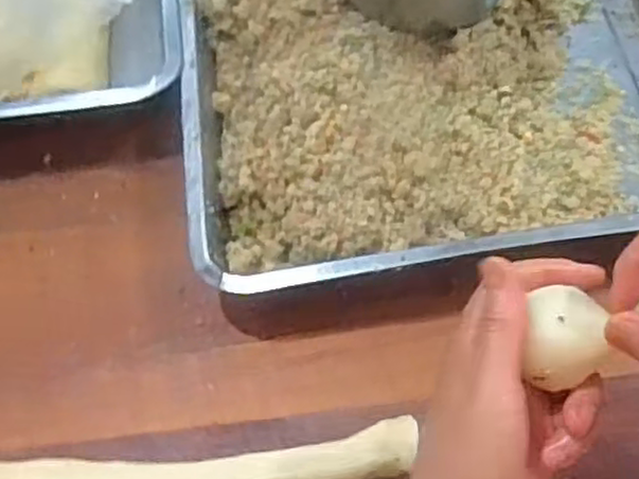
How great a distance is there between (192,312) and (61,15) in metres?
0.264

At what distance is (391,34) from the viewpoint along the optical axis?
1.799ft

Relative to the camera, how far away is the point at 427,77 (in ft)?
1.793

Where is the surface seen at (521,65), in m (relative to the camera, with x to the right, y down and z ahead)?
(0.158, -0.135, 0.560)

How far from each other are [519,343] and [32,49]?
17.84 inches

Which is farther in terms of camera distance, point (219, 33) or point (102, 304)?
point (219, 33)

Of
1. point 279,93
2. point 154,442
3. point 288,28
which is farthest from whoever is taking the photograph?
point 288,28

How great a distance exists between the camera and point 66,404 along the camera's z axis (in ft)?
1.619

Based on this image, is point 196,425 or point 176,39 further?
point 176,39

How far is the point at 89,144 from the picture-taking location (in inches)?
22.89

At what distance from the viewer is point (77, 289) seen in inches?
21.02

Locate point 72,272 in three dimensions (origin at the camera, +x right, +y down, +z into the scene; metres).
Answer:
(-0.170, 0.025, 0.540)

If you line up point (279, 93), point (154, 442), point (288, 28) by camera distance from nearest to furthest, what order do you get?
point (154, 442) < point (279, 93) < point (288, 28)

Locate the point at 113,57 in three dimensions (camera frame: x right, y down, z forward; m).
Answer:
(-0.156, -0.140, 0.607)

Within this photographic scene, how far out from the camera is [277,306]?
0.494m

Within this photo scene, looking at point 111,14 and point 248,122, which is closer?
point 248,122

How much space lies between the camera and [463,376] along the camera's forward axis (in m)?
0.302

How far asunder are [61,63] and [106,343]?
0.225 metres

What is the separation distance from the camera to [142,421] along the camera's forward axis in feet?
1.576

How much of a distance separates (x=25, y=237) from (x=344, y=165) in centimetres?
23.8

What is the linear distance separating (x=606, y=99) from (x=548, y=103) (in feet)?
0.148

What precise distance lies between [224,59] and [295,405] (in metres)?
0.273

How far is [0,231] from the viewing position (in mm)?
559
